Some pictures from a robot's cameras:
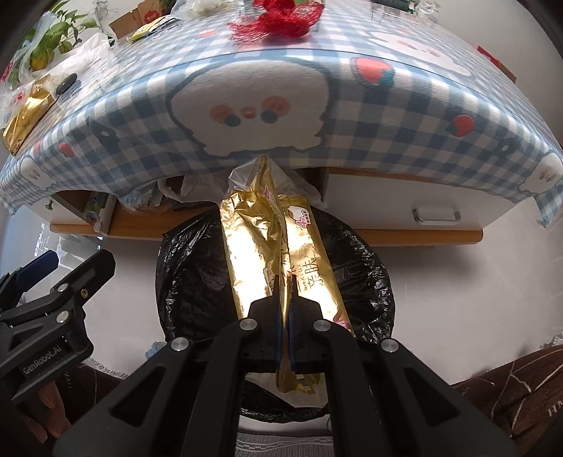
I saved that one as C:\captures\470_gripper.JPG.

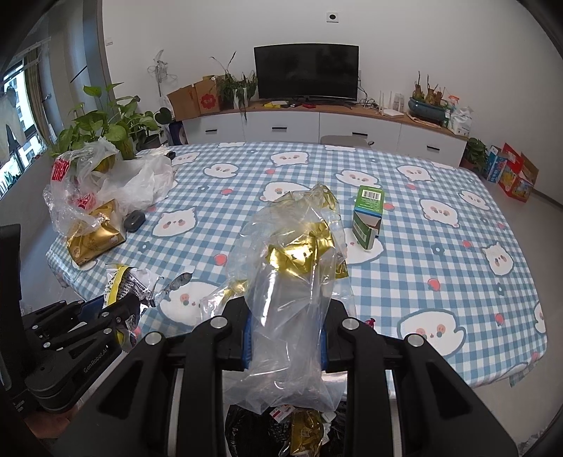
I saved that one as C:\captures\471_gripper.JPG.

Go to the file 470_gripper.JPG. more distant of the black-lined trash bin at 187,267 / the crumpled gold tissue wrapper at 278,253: the black-lined trash bin
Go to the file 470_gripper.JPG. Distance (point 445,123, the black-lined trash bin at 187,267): 30 cm
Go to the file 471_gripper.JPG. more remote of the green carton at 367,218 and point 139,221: point 139,221
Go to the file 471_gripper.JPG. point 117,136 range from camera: 36 cm
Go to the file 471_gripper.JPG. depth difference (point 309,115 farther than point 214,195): 87 cm
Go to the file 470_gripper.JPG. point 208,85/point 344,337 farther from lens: point 208,85
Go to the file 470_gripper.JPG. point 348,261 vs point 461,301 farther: point 461,301
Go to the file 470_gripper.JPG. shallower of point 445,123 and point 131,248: point 445,123
